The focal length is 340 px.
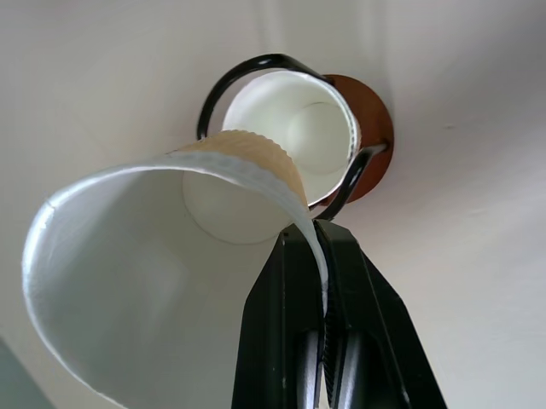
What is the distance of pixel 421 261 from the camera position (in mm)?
272

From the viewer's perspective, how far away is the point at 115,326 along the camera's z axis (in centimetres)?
9.4

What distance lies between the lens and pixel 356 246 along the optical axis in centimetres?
7.4

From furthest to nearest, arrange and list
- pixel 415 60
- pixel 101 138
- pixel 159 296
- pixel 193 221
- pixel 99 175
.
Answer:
pixel 101 138 > pixel 415 60 > pixel 193 221 > pixel 159 296 > pixel 99 175

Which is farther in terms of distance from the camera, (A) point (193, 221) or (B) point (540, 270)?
(B) point (540, 270)

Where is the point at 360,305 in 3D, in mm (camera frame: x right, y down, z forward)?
(16, 19, 63)

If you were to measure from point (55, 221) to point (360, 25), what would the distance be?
0.249 m

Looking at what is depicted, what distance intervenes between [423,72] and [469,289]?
17.2 cm

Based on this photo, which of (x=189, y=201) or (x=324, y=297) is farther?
(x=189, y=201)

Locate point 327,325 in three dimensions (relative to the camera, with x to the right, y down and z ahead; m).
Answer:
(0.011, 0.024, 0.068)

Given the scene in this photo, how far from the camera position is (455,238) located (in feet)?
0.851

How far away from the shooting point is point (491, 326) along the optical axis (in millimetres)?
263

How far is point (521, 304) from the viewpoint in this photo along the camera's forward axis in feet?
0.826

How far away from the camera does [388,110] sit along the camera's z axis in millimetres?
255

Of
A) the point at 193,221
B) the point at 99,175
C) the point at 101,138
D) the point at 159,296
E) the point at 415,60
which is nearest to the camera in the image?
the point at 99,175

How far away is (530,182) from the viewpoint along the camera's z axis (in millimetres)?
229

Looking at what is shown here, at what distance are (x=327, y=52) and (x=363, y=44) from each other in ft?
0.091

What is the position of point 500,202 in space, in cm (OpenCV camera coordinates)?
(16.6, -0.3, 24.1)

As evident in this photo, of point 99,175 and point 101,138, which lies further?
point 101,138

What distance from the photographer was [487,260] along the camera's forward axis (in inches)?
10.01

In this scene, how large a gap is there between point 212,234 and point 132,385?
0.227ft

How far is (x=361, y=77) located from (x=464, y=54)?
0.070 meters

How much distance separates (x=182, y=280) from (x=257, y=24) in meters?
0.228
